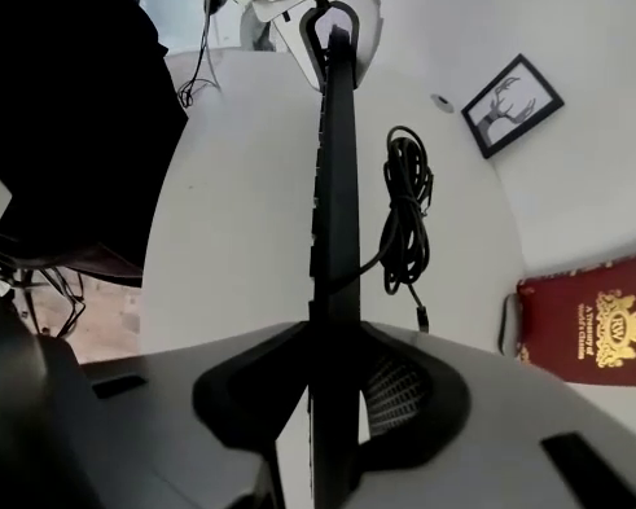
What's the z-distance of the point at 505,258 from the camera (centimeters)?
27.2
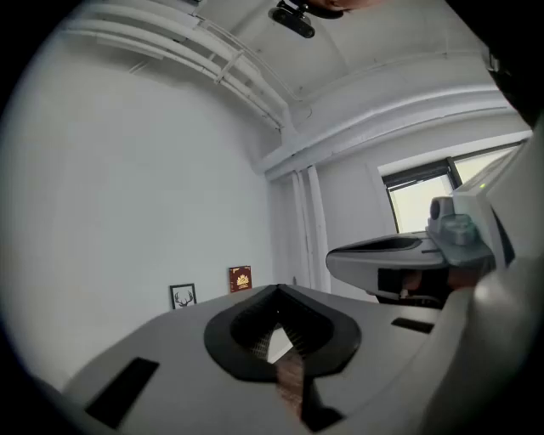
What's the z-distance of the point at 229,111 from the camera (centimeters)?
125.9
